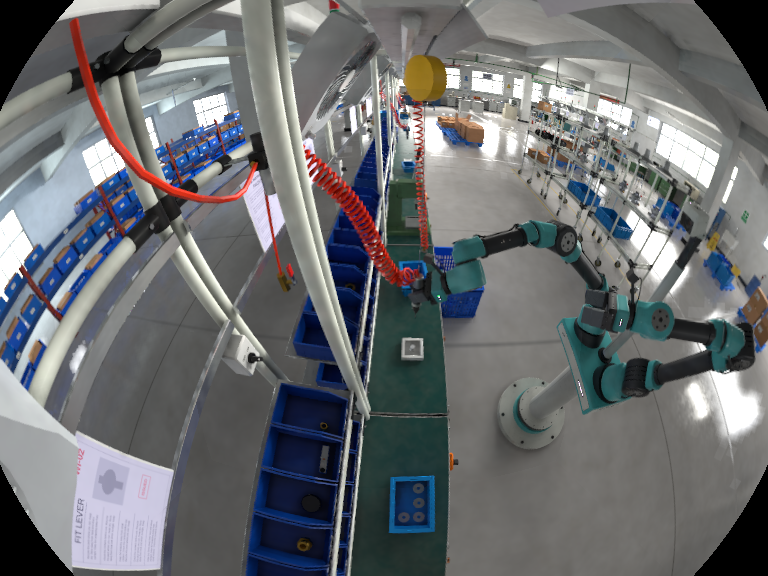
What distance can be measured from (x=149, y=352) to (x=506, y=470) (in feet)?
11.17

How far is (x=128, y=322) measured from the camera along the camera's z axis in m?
2.14

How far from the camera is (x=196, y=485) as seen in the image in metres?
1.08

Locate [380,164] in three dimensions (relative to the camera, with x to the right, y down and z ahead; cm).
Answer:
(-1.8, -62.9, 119.4)

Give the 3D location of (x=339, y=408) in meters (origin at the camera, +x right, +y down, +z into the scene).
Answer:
(-0.110, 0.297, 0.574)

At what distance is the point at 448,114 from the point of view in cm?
1075.8

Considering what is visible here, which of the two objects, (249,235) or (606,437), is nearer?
(606,437)

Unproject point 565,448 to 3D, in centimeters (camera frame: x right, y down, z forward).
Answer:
(127.0, 112.3, 121.0)

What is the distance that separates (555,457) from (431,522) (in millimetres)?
1284

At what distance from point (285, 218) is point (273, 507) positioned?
58.9cm

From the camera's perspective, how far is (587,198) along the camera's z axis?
259.8cm

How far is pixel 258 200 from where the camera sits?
54.7 centimetres

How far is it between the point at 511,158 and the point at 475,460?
21.305ft

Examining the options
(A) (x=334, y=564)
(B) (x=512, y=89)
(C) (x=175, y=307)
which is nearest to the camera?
(A) (x=334, y=564)

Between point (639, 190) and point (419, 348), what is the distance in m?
9.89

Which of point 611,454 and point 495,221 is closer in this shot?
point 611,454

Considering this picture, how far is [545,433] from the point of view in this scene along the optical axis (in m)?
1.29

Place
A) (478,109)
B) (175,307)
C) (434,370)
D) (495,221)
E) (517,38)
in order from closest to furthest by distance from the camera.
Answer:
(434,370) → (175,307) → (495,221) → (517,38) → (478,109)

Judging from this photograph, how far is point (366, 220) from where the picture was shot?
654mm

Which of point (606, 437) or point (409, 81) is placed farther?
point (606, 437)

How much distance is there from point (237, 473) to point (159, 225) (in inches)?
70.13

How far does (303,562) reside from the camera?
27.2 centimetres

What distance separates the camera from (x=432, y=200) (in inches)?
140.13
